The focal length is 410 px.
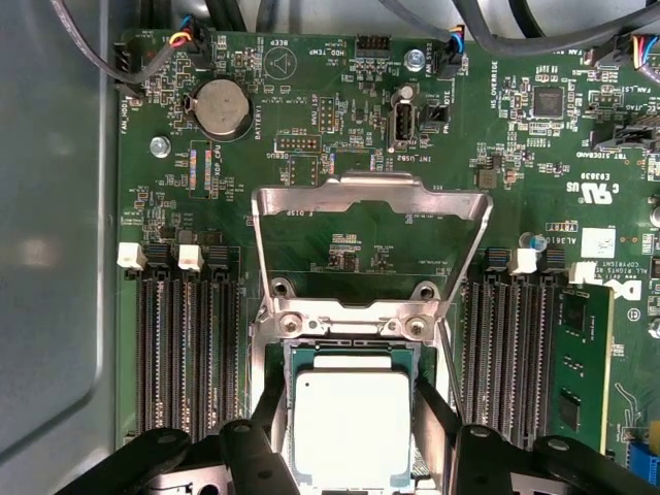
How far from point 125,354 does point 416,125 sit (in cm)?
14.1

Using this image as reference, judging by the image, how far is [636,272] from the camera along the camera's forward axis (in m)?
0.16

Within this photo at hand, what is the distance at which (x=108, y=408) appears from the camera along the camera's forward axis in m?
0.15

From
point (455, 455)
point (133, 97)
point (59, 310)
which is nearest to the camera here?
point (455, 455)

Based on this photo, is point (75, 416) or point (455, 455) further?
point (75, 416)

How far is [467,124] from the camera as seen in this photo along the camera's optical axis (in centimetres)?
15.5

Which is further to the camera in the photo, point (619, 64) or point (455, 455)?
point (619, 64)

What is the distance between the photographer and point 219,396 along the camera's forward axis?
15.6 cm

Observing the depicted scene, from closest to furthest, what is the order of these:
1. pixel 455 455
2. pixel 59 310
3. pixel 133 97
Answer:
pixel 455 455
pixel 59 310
pixel 133 97

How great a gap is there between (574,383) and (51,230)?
17.8cm

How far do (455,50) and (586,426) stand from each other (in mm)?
133

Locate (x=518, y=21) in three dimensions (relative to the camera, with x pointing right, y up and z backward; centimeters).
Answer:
(7.5, 9.3, -16.0)

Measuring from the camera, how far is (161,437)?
96 mm

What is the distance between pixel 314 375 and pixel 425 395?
0.131 ft

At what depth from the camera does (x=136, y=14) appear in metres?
0.16

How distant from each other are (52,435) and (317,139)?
13.2cm

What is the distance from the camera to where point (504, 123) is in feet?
0.51

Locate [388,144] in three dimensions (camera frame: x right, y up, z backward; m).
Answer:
(0.023, 0.042, -0.154)

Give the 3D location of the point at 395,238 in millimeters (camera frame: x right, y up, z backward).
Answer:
(26, 6, -157)

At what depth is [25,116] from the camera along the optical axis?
0.362 feet

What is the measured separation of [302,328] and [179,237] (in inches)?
2.28

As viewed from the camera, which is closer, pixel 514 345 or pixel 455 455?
pixel 455 455

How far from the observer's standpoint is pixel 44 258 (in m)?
0.12
